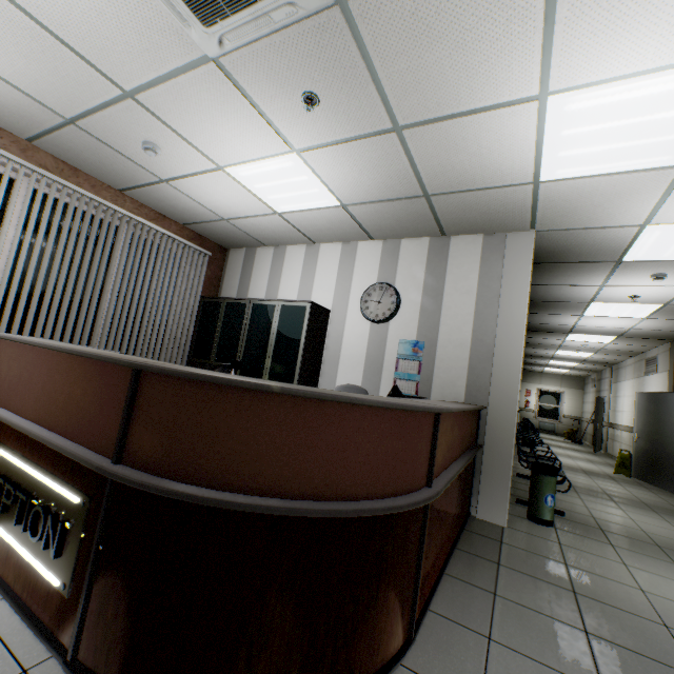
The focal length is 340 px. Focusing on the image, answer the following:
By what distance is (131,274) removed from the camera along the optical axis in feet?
15.8

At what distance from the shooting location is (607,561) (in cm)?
308

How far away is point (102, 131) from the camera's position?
3346 millimetres

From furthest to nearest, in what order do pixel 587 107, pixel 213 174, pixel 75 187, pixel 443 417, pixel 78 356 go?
pixel 75 187
pixel 213 174
pixel 587 107
pixel 443 417
pixel 78 356

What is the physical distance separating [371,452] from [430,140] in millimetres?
2562

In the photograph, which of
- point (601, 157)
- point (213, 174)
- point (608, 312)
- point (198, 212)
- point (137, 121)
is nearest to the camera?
point (601, 157)

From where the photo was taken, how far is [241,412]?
1311 millimetres

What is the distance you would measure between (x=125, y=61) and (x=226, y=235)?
3195 millimetres

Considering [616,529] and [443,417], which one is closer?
[443,417]

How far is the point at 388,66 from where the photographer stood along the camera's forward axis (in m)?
2.18

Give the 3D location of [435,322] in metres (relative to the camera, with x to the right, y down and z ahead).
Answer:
(1.25, -0.18, 4.29)

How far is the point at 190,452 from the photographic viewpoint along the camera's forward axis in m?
1.30

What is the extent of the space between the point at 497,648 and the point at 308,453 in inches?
62.6

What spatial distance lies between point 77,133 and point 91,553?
399cm

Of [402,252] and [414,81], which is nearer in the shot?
[414,81]

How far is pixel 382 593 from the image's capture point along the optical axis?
1.49 m

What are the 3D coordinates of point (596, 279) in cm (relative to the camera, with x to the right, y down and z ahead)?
(386, -85, 501)

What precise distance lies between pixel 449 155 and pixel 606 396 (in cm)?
1463

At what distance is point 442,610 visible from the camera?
2016 mm

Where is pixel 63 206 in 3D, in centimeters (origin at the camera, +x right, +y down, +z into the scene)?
(-346, -165, 427)

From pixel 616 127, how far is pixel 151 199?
517 cm

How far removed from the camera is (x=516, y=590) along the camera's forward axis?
7.75ft

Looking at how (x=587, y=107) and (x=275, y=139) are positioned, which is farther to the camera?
(x=275, y=139)
